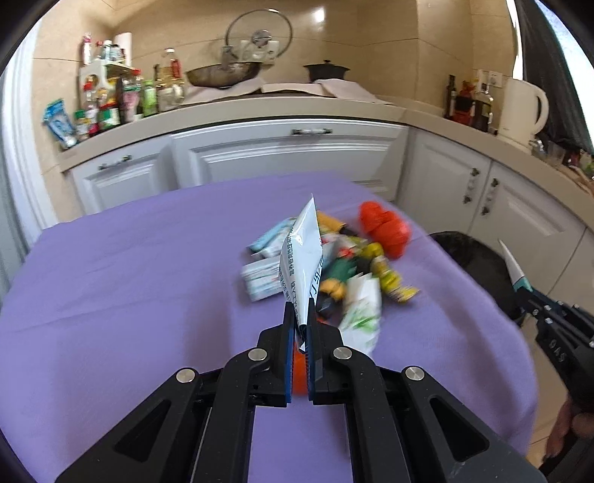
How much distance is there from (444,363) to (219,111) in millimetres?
695

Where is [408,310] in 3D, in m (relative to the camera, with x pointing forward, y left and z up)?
(0.204, -0.111, -0.068)

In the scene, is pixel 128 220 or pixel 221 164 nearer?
pixel 128 220

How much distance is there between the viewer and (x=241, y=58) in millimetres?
830

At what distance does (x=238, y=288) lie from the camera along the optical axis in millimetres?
230

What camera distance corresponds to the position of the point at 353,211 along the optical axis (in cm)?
36.3

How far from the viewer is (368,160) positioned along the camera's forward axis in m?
0.74

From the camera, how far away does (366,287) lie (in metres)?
0.20

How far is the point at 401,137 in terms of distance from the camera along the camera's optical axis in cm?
72.2

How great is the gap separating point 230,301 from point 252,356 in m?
0.15

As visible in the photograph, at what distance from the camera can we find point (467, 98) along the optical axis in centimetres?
69.7

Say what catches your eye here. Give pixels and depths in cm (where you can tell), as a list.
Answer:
- purple table (125, 284): 22.4 cm
- white foil sachet (300, 258)

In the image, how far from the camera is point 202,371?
0.15 m

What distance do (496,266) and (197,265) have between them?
59.5 centimetres

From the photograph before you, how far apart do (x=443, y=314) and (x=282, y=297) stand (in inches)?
6.63

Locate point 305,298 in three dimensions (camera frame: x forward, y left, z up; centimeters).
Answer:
(10.6, -0.4, -2.7)

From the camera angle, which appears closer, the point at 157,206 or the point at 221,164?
the point at 157,206
